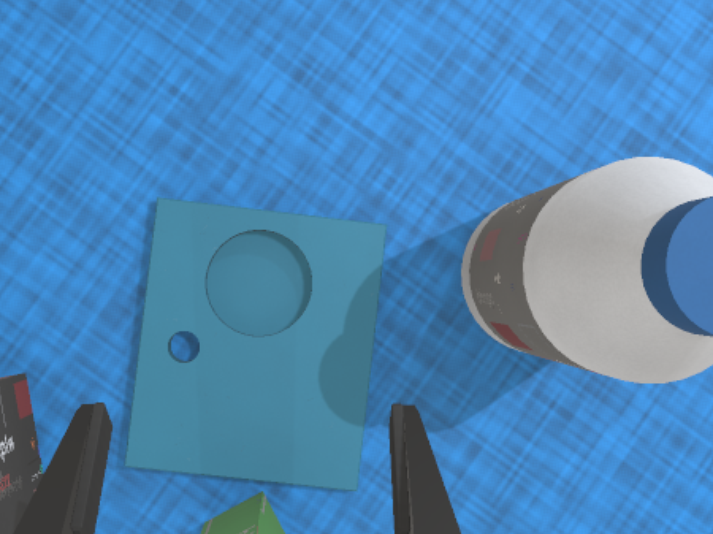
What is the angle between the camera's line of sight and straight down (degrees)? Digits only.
4
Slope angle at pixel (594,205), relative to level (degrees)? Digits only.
61
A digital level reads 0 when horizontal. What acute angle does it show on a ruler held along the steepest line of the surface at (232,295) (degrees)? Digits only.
0
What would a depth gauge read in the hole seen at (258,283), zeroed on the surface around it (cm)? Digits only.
0.6
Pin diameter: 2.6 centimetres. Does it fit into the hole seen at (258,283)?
yes
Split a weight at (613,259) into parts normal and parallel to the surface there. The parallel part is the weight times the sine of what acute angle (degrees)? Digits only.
61
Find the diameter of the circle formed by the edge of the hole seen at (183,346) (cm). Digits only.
1.1
